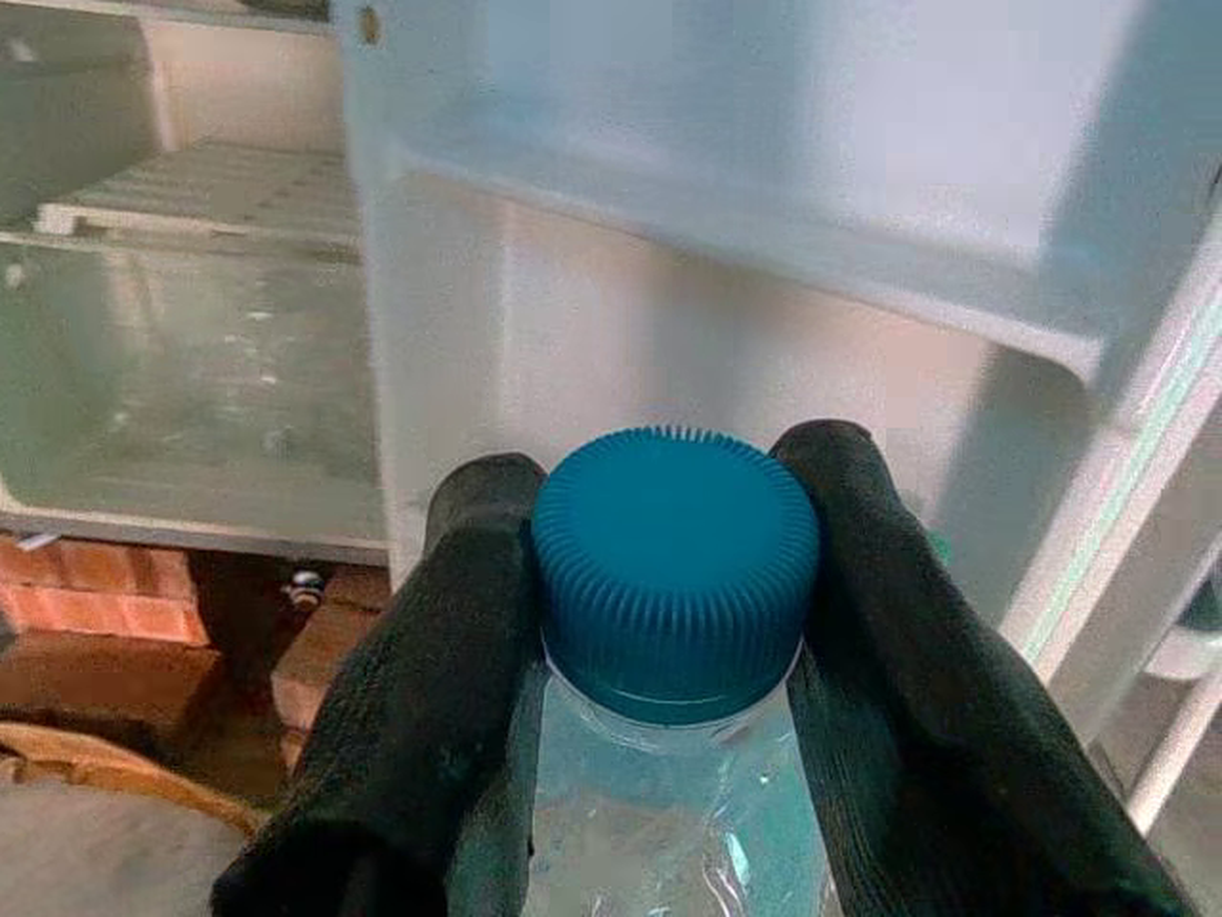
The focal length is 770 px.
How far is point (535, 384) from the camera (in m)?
0.47
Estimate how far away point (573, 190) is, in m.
0.32
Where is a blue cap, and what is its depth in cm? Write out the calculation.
Location: (676, 535)
Edge pixels: (674, 428), (674, 725)
Size in the image = 725 - 428 = 297 px
True size: about 3.2 cm
Depth = focal length * true size / size in the image = 770 * 3.2 / 297 = 8.3 cm
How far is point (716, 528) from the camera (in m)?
0.08
